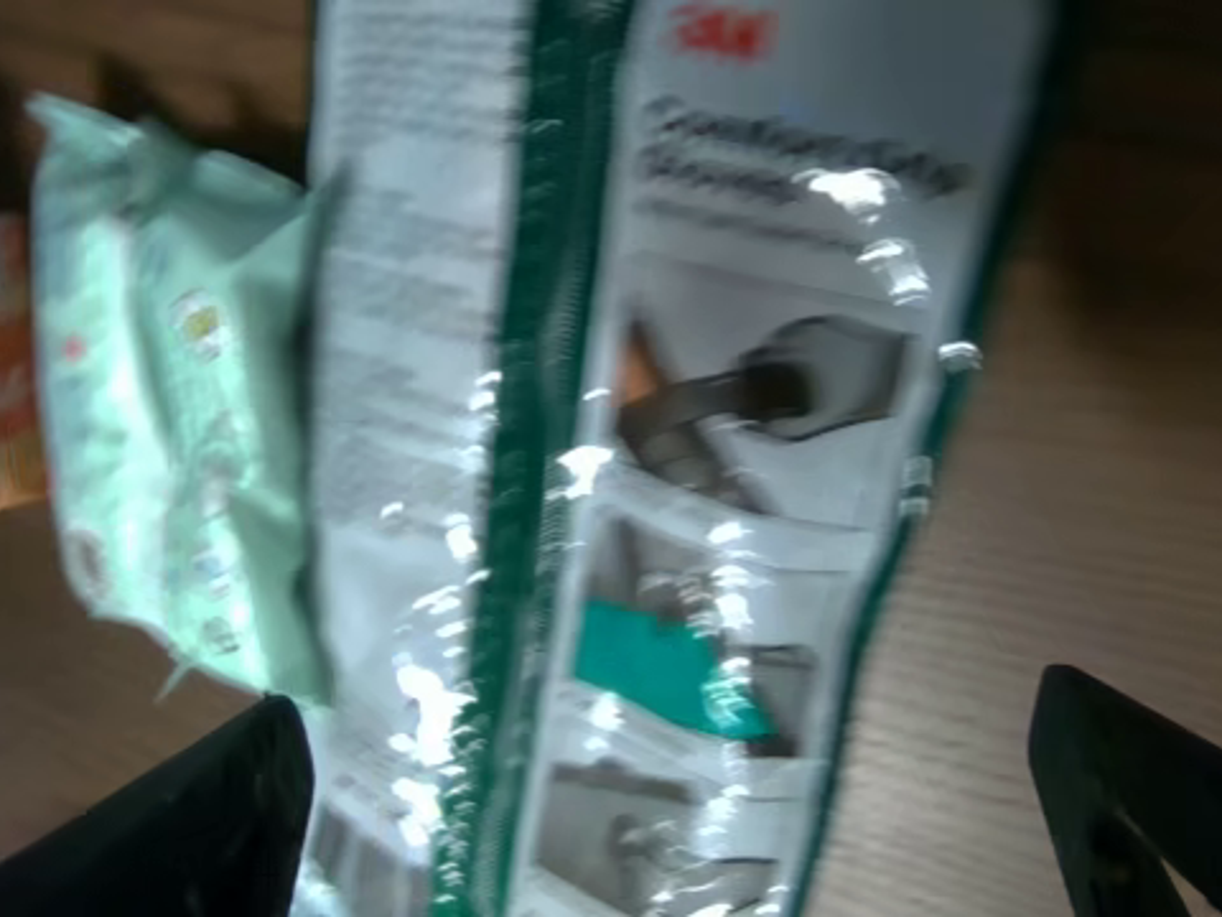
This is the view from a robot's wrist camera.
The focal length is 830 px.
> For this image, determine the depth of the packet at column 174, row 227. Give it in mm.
157 millimetres
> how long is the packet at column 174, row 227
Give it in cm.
12.2 centimetres
